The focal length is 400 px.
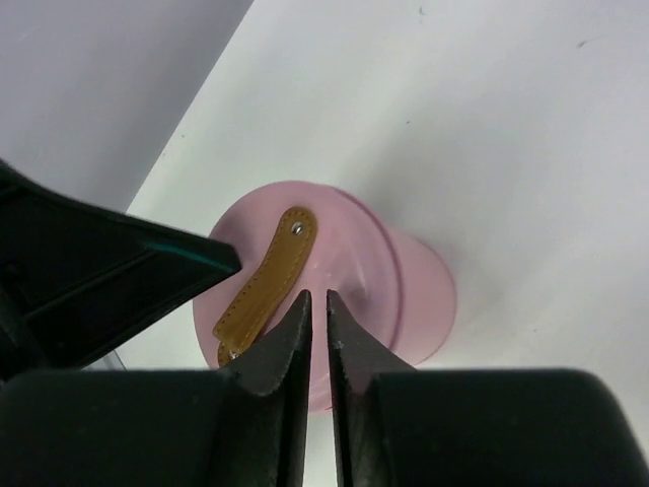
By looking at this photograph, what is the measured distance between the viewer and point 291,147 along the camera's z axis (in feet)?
1.238

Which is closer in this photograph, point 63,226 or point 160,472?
point 160,472

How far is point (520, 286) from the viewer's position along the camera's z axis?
0.877 feet

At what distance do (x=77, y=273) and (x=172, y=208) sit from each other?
1.052 ft

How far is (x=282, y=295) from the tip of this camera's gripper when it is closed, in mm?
19

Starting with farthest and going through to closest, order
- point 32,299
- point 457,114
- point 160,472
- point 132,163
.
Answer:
point 132,163 → point 457,114 → point 32,299 → point 160,472

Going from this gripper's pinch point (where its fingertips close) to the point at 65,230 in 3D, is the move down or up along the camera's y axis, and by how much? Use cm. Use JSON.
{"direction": "up", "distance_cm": 2.6}

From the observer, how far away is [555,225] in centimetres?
26.3

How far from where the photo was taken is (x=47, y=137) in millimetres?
437

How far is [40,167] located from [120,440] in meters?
0.533

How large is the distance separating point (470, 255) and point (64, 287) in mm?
247

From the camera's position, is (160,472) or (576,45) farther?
(576,45)

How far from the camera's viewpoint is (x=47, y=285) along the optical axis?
13.4cm

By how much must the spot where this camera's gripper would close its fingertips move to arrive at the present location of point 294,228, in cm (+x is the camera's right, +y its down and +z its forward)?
(-1.0, -2.7, 1.6)

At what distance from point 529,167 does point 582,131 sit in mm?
39

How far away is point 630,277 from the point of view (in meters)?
0.240

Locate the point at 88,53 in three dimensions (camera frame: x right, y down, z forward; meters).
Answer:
(-0.246, -0.201, 0.413)

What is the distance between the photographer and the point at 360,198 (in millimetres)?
334

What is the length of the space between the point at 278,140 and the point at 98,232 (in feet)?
0.869

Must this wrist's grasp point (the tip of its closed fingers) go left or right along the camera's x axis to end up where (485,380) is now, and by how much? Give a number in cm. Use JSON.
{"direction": "right", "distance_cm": 1.6}

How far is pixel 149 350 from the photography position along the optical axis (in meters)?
0.428

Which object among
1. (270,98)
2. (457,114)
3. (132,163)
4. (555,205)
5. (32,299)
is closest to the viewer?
(32,299)

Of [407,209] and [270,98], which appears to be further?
[270,98]

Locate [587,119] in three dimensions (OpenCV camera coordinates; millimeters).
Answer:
(178, -84, 263)

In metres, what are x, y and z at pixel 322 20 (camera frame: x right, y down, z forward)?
(0.000, -0.217, 0.382)

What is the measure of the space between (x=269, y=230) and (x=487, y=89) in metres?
0.223

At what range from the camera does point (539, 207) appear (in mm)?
269
